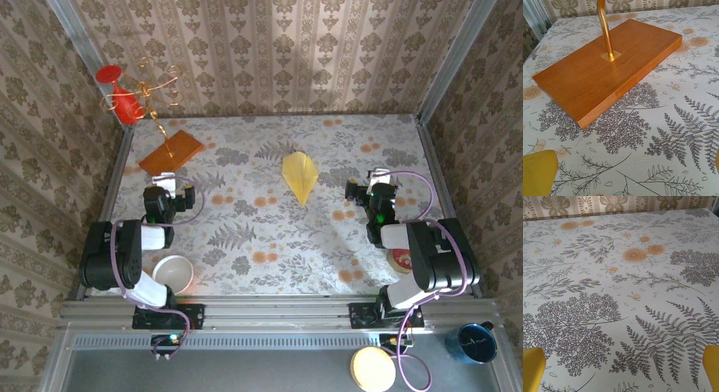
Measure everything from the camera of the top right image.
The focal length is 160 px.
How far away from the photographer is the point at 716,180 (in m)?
0.13

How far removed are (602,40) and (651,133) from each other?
0.615 ft

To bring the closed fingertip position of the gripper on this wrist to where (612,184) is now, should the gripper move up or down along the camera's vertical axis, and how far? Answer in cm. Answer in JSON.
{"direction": "down", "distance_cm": 4.6}

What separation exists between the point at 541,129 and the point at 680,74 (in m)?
0.20

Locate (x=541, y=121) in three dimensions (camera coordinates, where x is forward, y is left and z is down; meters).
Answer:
(0.209, 0.100, 0.030)

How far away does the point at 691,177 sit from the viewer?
13.8cm

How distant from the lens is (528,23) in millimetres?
416

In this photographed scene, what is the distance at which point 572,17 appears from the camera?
40.8 centimetres

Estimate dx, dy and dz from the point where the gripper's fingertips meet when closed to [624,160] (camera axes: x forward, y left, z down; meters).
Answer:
(0.066, 0.005, 0.028)

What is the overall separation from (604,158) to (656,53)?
0.16m

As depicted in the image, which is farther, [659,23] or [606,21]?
[659,23]

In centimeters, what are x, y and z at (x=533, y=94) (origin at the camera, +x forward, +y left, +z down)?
(24.5, 13.0, -0.5)

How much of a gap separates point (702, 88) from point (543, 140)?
206 millimetres

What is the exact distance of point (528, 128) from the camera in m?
0.21

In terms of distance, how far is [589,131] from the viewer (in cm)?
18.8

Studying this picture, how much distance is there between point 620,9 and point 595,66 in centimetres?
24.7

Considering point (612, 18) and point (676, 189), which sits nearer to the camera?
point (676, 189)

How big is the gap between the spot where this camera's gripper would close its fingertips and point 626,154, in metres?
0.07

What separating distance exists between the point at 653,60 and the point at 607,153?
14.0 cm

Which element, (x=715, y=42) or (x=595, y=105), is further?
(x=715, y=42)

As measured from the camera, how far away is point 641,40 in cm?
26.2

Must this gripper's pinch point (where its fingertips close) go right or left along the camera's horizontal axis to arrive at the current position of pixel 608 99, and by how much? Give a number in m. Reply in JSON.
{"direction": "left", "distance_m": 0.023}

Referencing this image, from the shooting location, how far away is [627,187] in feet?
0.47

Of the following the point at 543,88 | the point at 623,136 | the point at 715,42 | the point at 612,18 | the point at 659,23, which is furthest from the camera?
the point at 612,18

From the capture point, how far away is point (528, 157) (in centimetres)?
8.5

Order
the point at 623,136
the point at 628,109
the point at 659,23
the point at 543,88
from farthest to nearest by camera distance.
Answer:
1. the point at 659,23
2. the point at 543,88
3. the point at 628,109
4. the point at 623,136

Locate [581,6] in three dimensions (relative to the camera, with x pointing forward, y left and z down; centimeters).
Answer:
(41.1, 10.1, -23.4)
